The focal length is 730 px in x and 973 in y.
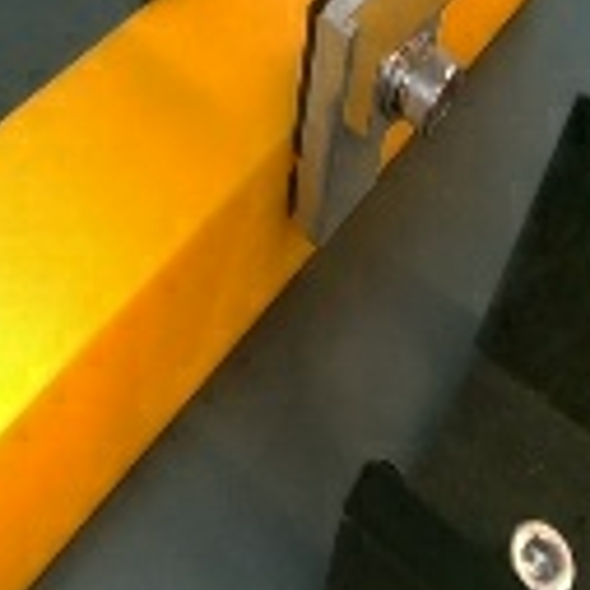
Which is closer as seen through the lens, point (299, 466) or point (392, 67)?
point (392, 67)

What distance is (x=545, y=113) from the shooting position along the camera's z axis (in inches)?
7.49

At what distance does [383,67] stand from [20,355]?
6.3 centimetres

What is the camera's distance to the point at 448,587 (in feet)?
0.259

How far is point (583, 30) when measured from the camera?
20.8 centimetres

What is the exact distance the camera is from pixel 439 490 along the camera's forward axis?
13.1cm

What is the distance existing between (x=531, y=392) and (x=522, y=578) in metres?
0.031

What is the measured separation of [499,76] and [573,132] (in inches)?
2.54

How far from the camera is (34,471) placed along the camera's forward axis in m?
0.103

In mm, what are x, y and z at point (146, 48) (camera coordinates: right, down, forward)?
(-27, -34, 130)

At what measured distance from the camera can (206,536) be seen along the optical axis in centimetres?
13.0

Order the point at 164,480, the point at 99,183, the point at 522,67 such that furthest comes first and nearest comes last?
the point at 522,67, the point at 164,480, the point at 99,183

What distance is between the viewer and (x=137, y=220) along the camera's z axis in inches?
4.39

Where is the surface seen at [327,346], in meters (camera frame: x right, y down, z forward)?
(0.006, 0.008, 0.152)

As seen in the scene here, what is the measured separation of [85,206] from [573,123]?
0.284 feet

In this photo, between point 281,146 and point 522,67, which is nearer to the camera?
point 281,146

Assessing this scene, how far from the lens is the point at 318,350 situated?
0.151 metres

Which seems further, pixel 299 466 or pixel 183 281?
pixel 299 466

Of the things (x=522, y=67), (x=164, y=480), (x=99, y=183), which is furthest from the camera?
(x=522, y=67)

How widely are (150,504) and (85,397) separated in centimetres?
3.1

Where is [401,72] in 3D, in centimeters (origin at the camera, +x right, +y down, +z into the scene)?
(1.6, -2.6, 11.6)

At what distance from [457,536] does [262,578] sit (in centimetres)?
5.4

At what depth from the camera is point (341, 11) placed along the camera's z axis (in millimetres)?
106
